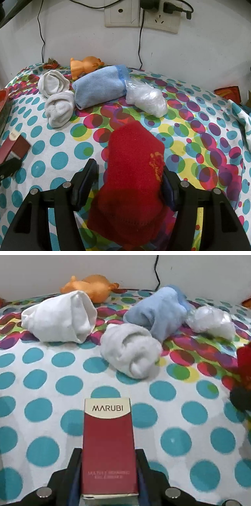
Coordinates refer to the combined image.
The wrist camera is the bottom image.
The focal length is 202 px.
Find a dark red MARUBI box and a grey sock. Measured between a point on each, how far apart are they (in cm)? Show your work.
Dark red MARUBI box: pixel (107, 436), depth ~ 10.9 cm
Grey sock: pixel (130, 350), depth ~ 16.7 cm
Offset in the image plane ~ 6.4 cm
Depth offset = 16.7 - 10.9 = 5.8 cm
Distance = sqrt(offset in the image plane**2 + depth offset**2) = sqrt(6.4**2 + 5.8**2) = 8.6 cm
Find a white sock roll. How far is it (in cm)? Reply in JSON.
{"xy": [62, 321], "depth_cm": 18.4}
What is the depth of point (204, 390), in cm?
17.4
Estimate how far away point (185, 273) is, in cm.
29.7
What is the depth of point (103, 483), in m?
0.093
